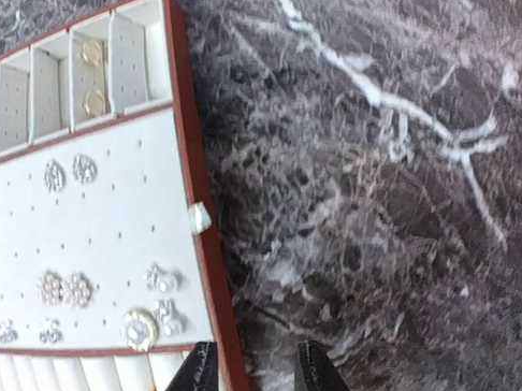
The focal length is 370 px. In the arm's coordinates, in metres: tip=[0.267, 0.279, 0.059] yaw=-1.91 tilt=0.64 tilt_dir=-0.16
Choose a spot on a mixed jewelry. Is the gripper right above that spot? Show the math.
Mixed jewelry: at (80, 289)
Going straight down, the gripper lands at: (272, 320)
Offset right in the picture ~ -0.073 m
Offset up in the picture ~ 0.012 m
Picture right, in the arm's axes = (cos(yaw), sin(yaw)) = (cos(-1.91), sin(-1.91)) = (-0.333, -0.943)
Picture up, in the arm's axes = (-sin(yaw), cos(yaw)) = (0.943, -0.333)
Move = offset right * picture right + offset up * picture up = -0.073 * (-0.333, -0.943) + 0.012 * (0.943, -0.333) = (0.036, 0.065) m
Goal = tip + move = (0.267, 0.279) + (0.036, 0.065) = (0.303, 0.344) m
Length of the move = sqrt(0.036**2 + 0.065**2) = 0.074 m
Lined up (within 0.02 m)? 0.074 >= 0.02, so no
